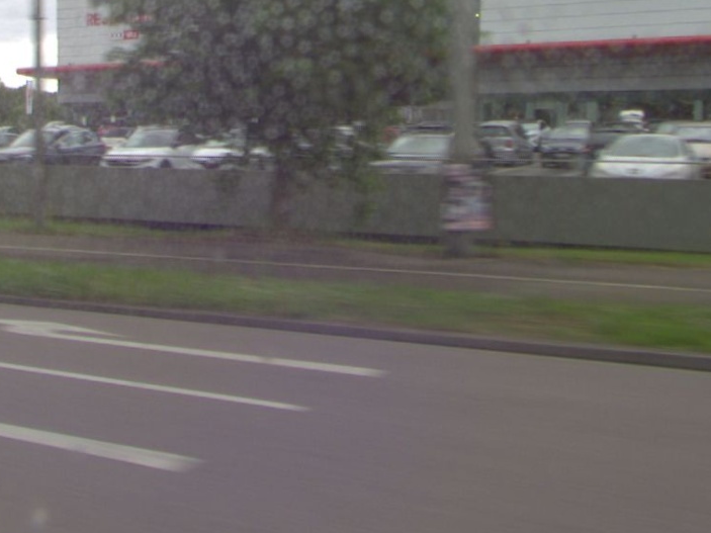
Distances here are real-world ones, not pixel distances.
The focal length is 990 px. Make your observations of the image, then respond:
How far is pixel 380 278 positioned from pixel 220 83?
16.6 ft

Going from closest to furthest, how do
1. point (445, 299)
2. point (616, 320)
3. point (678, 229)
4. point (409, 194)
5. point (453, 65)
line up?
point (616, 320) < point (445, 299) < point (453, 65) < point (678, 229) < point (409, 194)

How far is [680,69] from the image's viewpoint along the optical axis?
69176 mm

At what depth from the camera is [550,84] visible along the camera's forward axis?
72.4m

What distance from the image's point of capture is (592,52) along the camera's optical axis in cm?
6658

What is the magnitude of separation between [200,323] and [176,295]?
2.60 ft

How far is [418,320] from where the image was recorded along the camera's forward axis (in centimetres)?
935

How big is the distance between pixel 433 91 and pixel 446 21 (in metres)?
1.05

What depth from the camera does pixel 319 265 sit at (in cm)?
1284

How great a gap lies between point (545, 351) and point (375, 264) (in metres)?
4.57

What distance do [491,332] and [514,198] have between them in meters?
11.9

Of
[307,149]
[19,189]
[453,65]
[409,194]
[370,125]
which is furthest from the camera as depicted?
[19,189]

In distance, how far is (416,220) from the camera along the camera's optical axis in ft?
70.7

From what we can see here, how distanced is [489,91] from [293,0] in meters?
60.5

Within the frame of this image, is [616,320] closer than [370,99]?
Yes

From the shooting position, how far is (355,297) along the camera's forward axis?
10.2 meters

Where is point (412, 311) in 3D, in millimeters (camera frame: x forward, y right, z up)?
(9739, 509, -396)

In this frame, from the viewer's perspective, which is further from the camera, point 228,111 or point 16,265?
point 228,111

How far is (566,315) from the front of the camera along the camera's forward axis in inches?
382

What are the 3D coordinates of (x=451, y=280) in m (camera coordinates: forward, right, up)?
(11.75, 1.06, -0.14)

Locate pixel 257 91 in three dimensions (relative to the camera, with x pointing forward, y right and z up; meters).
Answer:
(13.85, -1.38, 2.37)

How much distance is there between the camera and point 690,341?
863cm

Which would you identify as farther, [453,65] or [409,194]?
[409,194]
